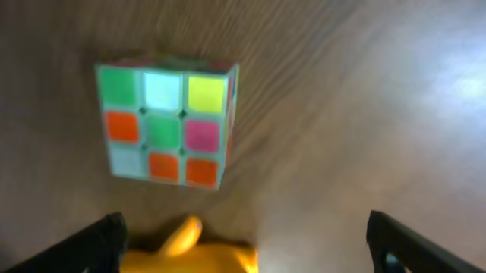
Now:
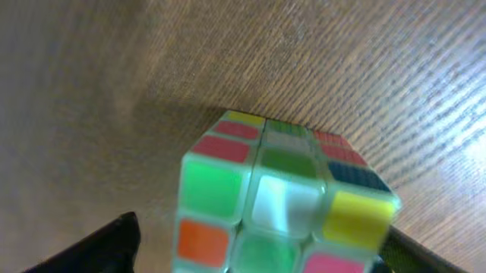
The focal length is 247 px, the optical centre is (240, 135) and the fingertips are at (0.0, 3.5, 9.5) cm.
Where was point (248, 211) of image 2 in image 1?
[144, 98]
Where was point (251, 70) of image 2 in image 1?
[160, 21]
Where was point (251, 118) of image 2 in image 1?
[165, 56]
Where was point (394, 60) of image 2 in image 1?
out of view
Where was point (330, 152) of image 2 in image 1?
[209, 65]
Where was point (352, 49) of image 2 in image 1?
out of view
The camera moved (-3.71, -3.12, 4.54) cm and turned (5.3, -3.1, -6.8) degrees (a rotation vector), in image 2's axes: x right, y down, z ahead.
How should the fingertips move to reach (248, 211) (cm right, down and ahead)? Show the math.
In image 1: (144, 98)
Lens distortion: small
With the camera's turn undone = (144, 98) rotated by (-5.3, 3.1, 6.8) degrees = (164, 112)
Shift in y = 112 - 211 = -99 px
Pixels from centre = 112 - 135 = -23 px
Depth = (focal length * move down - pixels from centre * move ahead) / shift = (247 * (-3.12) - (-23) * 4.54) / (-99) = (-770.64 - (-104.42)) / (-99) = -666.22 / (-99) = 6.7 cm
Right of the camera = (x - centre x) * depth / focal length = (248 - 240) * 6.7 / 247 = 0.2 cm
Down from the camera = (y - centre y) * depth / focal length = (211 - 135) * 6.7 / 247 = 2.1 cm
From the fingertips = (right, down, depth) - fingertips = (0.2, 2.1, 6.7) - (0.0, 3.5, 9.5) = (0.2, -1.4, -2.8) cm
Is that point where the fingertips would close? no
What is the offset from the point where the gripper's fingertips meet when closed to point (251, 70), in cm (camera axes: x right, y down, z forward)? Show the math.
In image 1: (160, 21)
Lens distortion: small
With the camera's turn undone = (160, 21) rotated by (-5.3, 3.1, 6.8) degrees = (189, 42)
Shift in x = 189 - 251 = -62 px
Pixels from centre = 189 - 240 = -51 px
Depth = (focal length * move right - pixels from centre * move ahead) / shift = (247 * (-3.71) - (-51) * 4.54) / (-62) = (-916.37 - (-231.54)) / (-62) = -684.83 / (-62) = 11.0 cm
Right of the camera = (x - centre x) * depth / focal length = (251 - 240) * 11.0 / 247 = 0.5 cm
Down from the camera = (y - centre y) * depth / focal length = (70 - 135) * 11.0 / 247 = -2.9 cm
From the fingertips = (right, down, depth) - fingertips = (0.5, -2.9, 11.0) - (0.0, 3.5, 9.5) = (0.5, -6.4, 1.5) cm
Is that point where the fingertips would close? no
